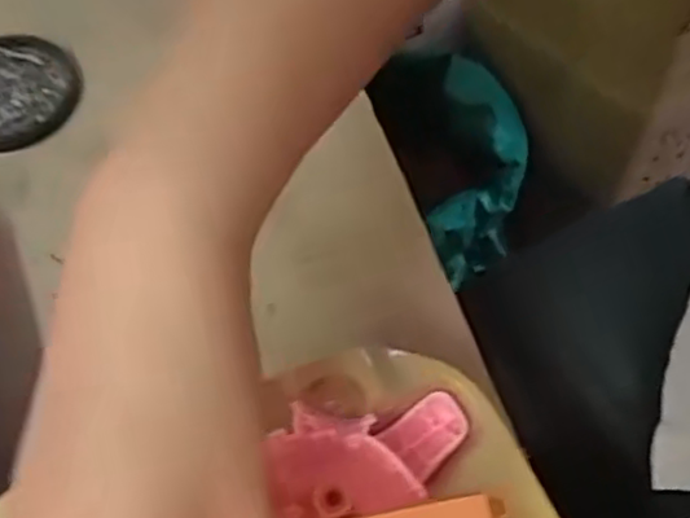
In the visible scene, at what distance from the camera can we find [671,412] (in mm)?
360

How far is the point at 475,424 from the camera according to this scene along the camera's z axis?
29.9 centimetres

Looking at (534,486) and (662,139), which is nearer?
(534,486)

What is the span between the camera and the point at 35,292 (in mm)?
375

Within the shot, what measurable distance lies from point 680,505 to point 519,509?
0.108m

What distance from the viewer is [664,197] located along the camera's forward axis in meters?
0.485

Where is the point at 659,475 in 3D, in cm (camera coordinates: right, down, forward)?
(13.9, 9.6, 35.3)

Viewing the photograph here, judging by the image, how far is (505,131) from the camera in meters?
0.834

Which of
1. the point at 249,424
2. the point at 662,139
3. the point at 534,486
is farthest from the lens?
the point at 662,139

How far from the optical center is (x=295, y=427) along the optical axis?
0.280 metres

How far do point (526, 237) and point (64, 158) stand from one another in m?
0.609

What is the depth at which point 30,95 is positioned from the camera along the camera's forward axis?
0.429 m

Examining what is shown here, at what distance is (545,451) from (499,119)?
1.638 feet

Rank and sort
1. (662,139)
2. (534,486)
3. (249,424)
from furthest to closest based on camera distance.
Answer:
(662,139), (534,486), (249,424)

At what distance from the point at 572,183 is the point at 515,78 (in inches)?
5.41

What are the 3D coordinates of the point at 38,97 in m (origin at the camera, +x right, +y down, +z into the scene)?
(-0.153, -0.080, 0.427)

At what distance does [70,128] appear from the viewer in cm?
41.6

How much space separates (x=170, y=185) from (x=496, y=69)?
64.9cm

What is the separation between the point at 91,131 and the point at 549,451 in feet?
0.889

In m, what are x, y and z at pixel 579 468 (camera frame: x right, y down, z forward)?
(0.113, 0.101, 0.389)

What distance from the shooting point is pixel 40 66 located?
44.0 cm

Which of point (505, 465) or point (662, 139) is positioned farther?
point (662, 139)
